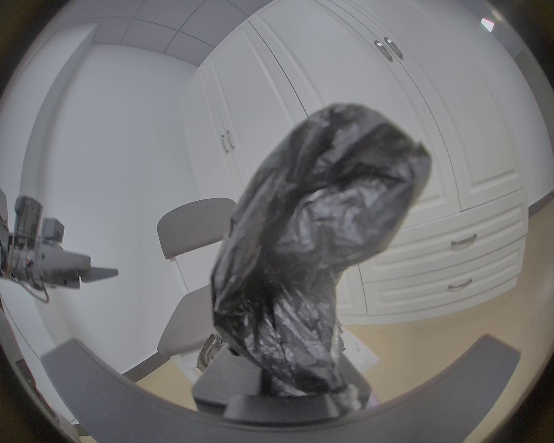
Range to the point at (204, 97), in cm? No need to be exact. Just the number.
71
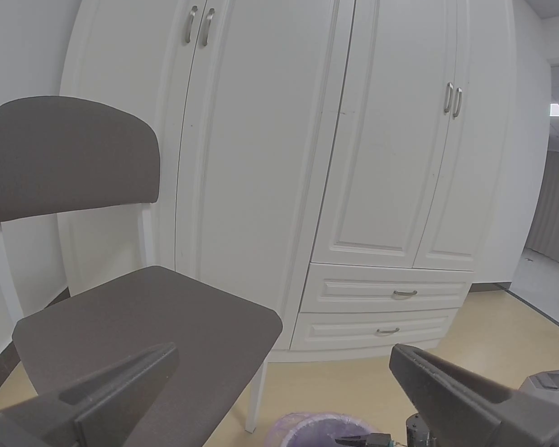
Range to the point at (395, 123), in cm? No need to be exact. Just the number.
62
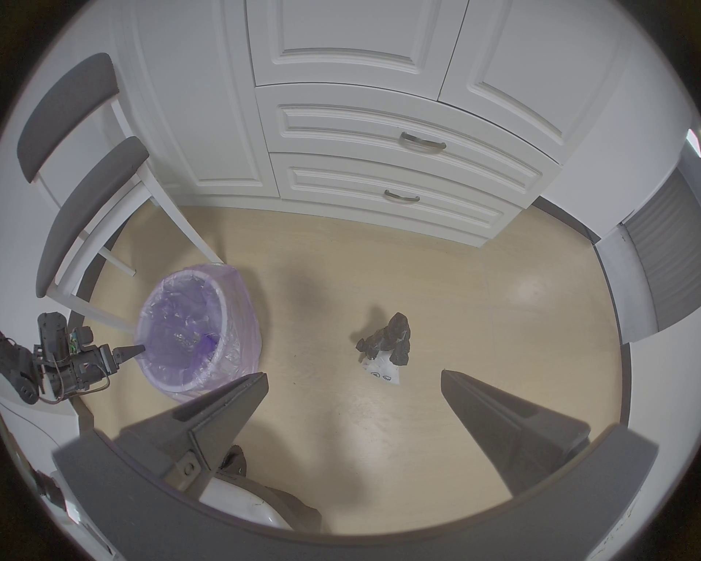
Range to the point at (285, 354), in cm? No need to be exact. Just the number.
48
